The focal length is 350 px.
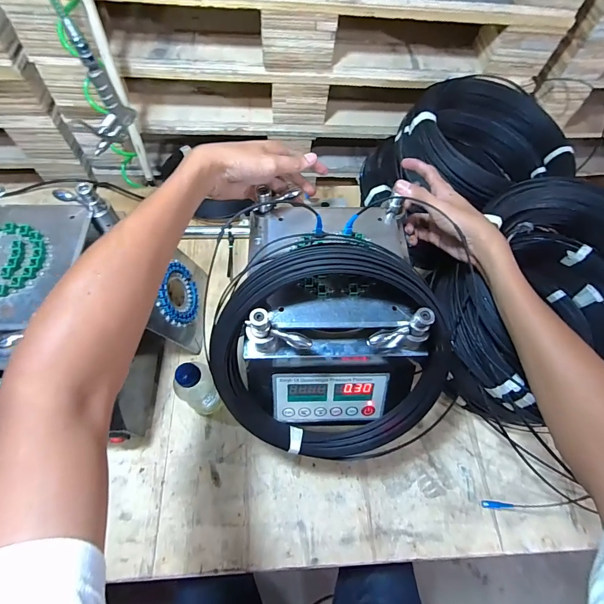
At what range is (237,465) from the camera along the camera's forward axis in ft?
1.86

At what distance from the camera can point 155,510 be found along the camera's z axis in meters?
0.53

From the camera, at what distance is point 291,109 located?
2.547ft

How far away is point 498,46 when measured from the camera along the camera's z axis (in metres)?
0.69

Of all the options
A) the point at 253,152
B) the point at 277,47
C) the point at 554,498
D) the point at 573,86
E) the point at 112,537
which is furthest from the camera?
the point at 573,86

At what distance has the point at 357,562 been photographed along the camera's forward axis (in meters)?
0.52

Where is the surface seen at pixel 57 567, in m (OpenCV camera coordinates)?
(-0.119, 0.128, 0.169)

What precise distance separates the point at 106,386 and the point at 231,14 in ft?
3.07

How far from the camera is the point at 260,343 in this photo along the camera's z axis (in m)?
0.40

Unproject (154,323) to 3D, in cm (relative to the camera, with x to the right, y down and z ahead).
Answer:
(-23.2, 3.4, 54.9)

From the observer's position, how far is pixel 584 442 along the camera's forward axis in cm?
31.8

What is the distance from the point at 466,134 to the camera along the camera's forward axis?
0.79 m

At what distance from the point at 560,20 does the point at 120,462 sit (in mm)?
1102

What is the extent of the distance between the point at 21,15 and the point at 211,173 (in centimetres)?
59.9

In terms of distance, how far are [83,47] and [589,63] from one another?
0.93 m

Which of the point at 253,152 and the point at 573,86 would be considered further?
the point at 573,86

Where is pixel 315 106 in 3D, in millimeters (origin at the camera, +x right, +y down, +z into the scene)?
(30, -434, 774)

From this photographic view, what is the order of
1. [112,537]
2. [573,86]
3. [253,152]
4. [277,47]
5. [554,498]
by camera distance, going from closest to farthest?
[253,152]
[112,537]
[554,498]
[277,47]
[573,86]

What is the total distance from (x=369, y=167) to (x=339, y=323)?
475mm

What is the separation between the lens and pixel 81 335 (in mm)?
236

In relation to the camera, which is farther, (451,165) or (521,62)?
(521,62)

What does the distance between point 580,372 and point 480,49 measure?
73.4 cm

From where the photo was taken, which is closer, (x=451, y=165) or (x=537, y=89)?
(x=451, y=165)
